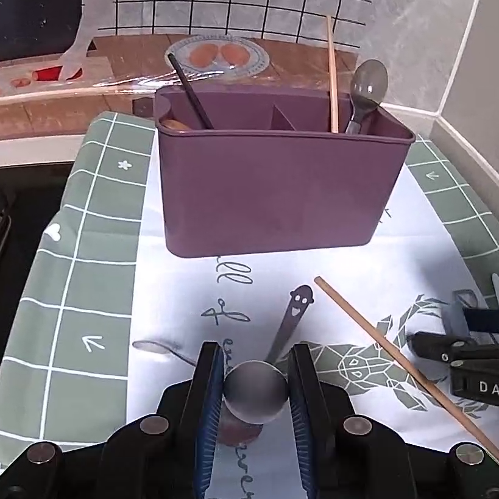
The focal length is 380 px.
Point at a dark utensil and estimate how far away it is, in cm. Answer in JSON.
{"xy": [185, 83], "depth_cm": 25.7}
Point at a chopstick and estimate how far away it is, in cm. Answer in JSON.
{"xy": [348, 309], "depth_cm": 26.9}
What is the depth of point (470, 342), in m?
0.196
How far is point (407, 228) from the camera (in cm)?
34.8
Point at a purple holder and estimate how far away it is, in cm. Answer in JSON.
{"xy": [259, 182], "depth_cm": 24.8}
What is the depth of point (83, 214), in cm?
28.7
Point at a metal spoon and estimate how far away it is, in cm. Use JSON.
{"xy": [368, 86], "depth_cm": 28.7}
